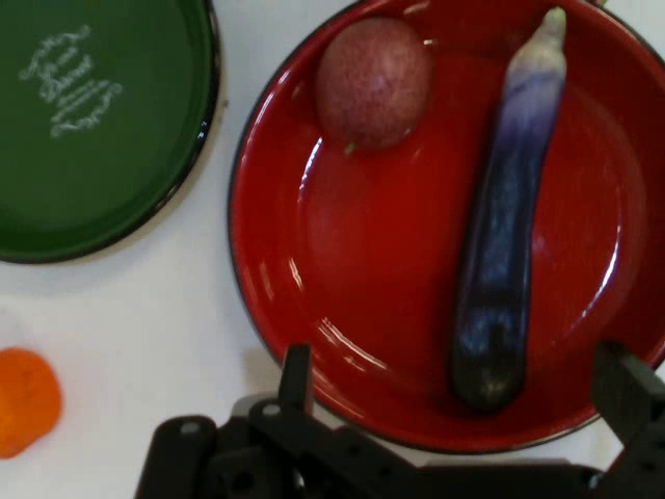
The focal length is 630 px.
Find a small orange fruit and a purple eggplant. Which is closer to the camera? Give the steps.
Small orange fruit: pixel (26, 399), depth ≈ 36.3 cm
Purple eggplant: pixel (509, 239), depth ≈ 32.2 cm
Comparison: 32.2 < 36.3
Closer to the camera: purple eggplant
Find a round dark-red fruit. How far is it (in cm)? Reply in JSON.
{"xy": [374, 78], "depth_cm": 31.0}
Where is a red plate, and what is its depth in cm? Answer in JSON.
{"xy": [261, 261], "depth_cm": 35.1}
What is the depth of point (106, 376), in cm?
38.8
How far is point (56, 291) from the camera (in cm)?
39.6
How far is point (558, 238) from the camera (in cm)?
34.6
